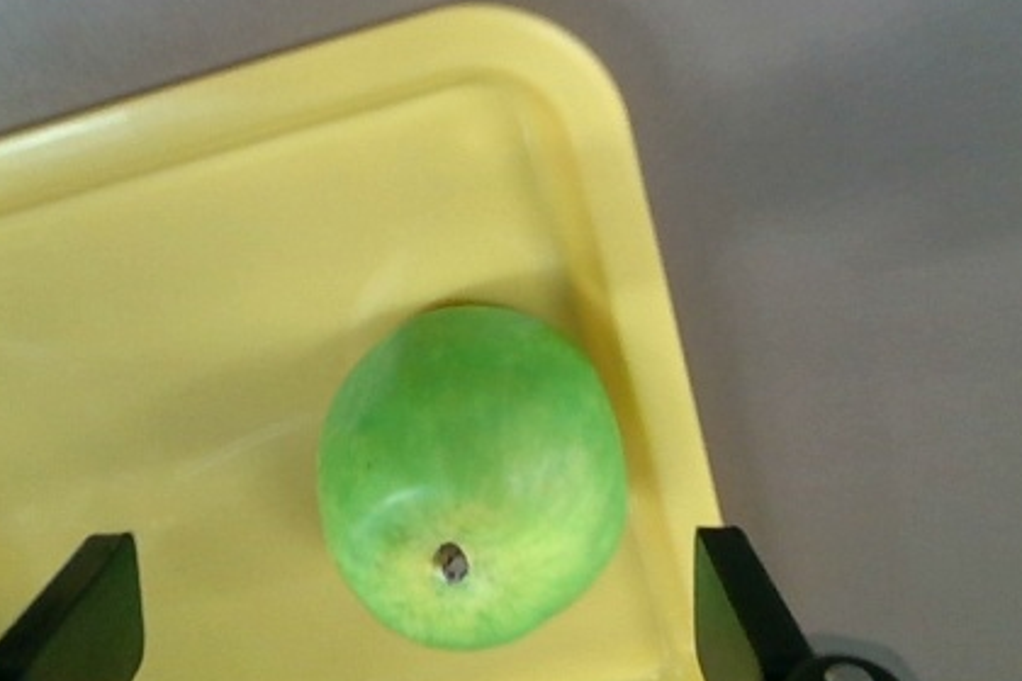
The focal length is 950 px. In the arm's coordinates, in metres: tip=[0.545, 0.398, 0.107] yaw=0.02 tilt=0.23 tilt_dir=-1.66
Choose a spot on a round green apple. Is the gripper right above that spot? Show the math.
Round green apple: at (470, 475)
Where the gripper would land: (439, 354)
Gap right in the picture ≈ 0.009 m
Gap up in the picture ≈ -0.017 m
Picture right, in the arm's axes = (cos(yaw), sin(yaw)) = (cos(0.02), sin(0.02)) = (1.000, 0.020)
Picture up, in the arm's axes = (-sin(yaw), cos(yaw)) = (-0.020, 1.000)
Move = gap right × picture right + gap up × picture up = 0.009 × (1.000, 0.020) + (-0.017) × (-0.020, 1.000) = (0.009, -0.017) m
Target = tip + move = (0.545, 0.398) + (0.009, -0.017) = (0.554, 0.381) m
Length of the move = √(0.009² + (-0.017)²) = 0.019 m
Lined up (within 0.02 m)? 0.019 < 0.02, so yes
